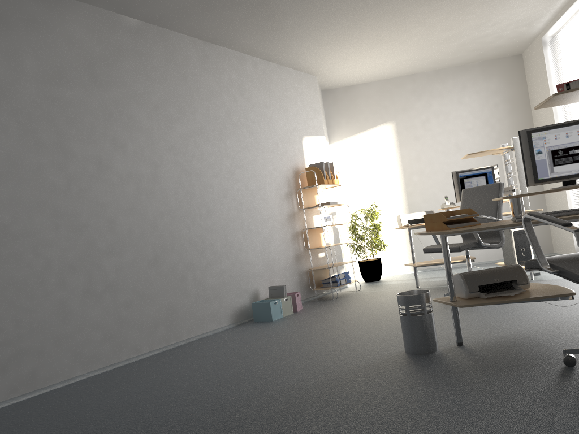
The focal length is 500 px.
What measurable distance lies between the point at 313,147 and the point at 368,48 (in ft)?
4.68

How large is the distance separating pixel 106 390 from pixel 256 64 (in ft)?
13.4

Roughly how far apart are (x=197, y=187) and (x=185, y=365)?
1.87 meters

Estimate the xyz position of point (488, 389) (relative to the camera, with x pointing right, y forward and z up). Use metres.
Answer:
(0.93, 2.34, -0.80)

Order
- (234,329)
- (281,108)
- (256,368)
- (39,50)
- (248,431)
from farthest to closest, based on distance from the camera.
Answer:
(281,108), (234,329), (39,50), (256,368), (248,431)

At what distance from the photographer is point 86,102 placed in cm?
406

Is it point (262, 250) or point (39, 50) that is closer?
point (39, 50)

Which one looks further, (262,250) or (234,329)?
(262,250)

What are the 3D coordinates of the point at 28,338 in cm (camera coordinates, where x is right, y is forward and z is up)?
(-180, 345, -84)

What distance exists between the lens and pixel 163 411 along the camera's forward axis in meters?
2.70

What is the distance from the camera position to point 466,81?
7510 mm

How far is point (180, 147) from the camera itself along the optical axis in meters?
4.82

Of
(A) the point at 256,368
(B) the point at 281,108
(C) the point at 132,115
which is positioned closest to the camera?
(A) the point at 256,368

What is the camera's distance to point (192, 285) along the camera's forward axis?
471 centimetres

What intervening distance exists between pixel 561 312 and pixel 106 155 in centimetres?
374

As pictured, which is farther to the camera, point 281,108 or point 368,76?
point 368,76

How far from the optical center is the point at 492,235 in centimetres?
463

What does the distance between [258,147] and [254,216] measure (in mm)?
832

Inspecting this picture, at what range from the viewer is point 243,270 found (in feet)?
17.4

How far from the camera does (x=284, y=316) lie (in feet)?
17.1

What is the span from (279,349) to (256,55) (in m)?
3.63

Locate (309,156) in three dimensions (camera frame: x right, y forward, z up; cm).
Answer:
(26, 664, 80)

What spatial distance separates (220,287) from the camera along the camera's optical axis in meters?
5.00
